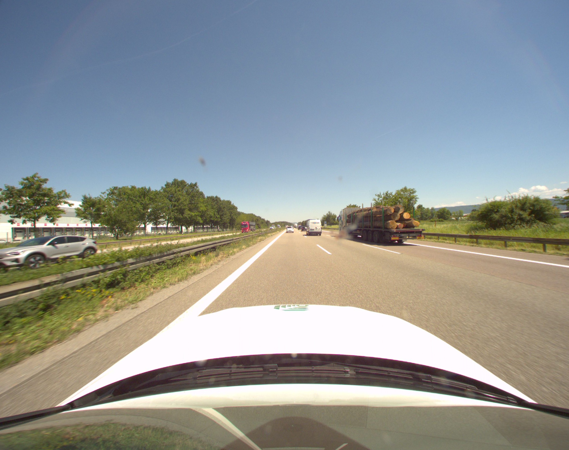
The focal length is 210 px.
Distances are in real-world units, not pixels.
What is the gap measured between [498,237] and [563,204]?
578cm

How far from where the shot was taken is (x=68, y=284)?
4024 mm

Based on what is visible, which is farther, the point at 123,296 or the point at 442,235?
the point at 442,235

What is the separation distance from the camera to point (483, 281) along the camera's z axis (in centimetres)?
569

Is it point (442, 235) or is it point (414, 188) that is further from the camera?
point (414, 188)

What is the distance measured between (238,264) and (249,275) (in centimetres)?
227

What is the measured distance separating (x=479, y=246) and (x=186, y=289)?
58.1 ft

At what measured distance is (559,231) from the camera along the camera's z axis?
13.8m

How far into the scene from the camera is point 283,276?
6422 mm

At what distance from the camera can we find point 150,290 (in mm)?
5294

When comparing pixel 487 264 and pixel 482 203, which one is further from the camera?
pixel 482 203

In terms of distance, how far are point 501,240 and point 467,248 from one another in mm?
2002

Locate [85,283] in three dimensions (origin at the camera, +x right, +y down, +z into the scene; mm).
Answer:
(-4191, 1209, 4400)

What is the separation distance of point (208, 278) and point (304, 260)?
450cm

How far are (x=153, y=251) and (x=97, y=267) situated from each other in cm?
182

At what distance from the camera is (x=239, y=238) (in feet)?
58.5

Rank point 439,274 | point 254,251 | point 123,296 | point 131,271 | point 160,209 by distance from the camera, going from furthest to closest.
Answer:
1. point 160,209
2. point 254,251
3. point 439,274
4. point 131,271
5. point 123,296

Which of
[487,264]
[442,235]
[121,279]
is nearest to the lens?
[121,279]

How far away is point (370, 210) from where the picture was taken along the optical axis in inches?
809

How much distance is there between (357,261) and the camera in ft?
29.5

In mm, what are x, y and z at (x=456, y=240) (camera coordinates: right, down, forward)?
(15332, 1470, 19475)

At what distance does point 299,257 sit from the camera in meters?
10.4

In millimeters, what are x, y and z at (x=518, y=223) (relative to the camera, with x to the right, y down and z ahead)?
(18526, -56, 17124)
